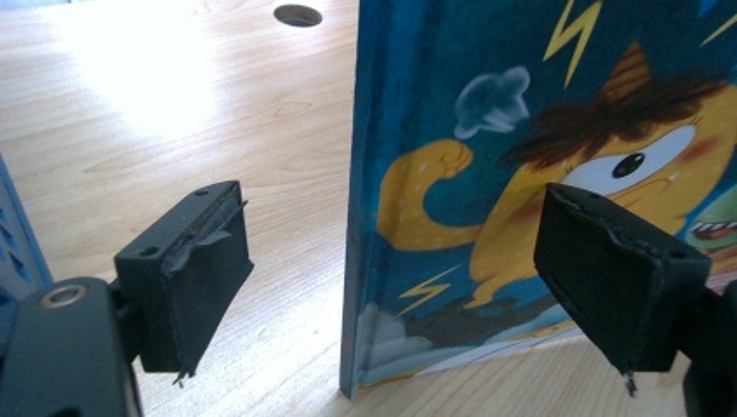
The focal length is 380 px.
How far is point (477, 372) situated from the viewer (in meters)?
0.186

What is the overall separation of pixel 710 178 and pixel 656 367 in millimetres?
80

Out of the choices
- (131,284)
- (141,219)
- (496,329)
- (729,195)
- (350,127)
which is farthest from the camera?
(350,127)

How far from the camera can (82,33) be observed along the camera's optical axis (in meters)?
0.308

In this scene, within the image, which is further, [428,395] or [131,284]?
[428,395]

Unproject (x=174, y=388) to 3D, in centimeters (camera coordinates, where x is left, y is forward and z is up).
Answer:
(8.3, 16.1, -7.7)

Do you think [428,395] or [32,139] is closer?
[428,395]

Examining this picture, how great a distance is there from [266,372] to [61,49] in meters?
0.301

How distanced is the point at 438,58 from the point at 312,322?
0.489 feet

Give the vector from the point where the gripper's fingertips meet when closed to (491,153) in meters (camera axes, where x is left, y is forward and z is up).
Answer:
(-0.021, -0.015, 0.016)

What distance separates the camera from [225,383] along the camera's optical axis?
0.541 ft

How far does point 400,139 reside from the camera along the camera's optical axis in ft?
0.280

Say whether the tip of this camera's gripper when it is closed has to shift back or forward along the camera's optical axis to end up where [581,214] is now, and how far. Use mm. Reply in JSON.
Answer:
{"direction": "back", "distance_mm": 28}

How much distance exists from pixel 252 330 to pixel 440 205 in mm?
124

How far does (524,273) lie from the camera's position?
0.135 meters

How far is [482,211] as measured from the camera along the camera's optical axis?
0.338 ft

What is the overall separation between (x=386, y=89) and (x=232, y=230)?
48 millimetres

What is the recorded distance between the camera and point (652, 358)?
2.82 inches

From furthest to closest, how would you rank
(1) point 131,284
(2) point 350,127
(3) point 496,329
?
(2) point 350,127 → (3) point 496,329 → (1) point 131,284

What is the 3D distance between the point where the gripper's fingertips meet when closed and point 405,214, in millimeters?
10

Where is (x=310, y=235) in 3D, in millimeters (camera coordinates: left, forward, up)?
(34, 221, -16)

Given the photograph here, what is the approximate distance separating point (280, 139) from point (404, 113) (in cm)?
20.1

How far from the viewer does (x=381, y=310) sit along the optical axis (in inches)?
4.93

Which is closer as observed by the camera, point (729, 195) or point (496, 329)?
point (729, 195)

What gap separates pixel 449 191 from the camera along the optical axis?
101mm

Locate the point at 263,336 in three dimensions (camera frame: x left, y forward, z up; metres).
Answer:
(0.050, 0.180, -0.061)

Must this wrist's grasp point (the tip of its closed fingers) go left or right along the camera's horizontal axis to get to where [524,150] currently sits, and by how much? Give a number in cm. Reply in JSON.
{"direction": "right", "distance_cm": 3.1}
